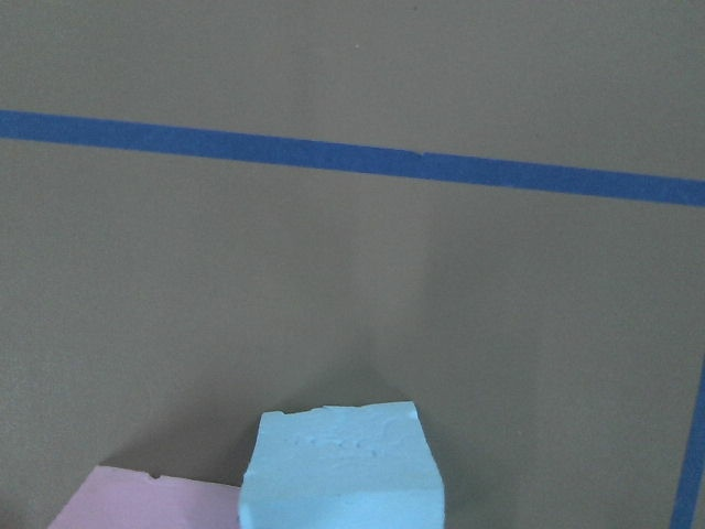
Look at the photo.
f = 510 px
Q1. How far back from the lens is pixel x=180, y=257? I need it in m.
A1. 0.195 m

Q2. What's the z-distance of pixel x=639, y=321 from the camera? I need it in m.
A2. 0.207 m

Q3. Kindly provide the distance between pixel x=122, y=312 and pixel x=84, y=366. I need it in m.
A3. 0.027 m

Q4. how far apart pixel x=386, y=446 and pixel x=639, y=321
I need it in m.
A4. 0.116 m

